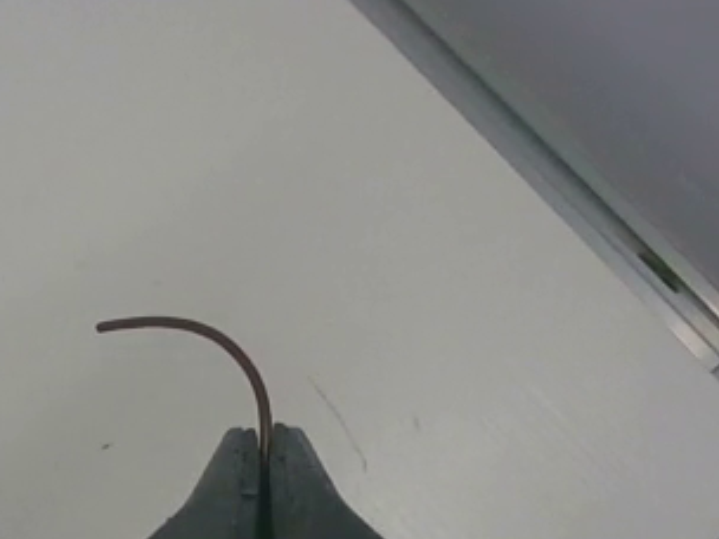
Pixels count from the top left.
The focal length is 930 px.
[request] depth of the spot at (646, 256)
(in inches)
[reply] 18.9 in.
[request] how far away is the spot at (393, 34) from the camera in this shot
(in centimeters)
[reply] 53.4 cm.
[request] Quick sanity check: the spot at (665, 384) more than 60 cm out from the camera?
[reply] No.
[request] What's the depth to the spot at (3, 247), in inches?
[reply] 17.0 in.
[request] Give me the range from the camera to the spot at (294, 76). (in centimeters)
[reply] 48.9 cm.
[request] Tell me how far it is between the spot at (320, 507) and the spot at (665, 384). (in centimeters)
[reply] 35.0 cm.
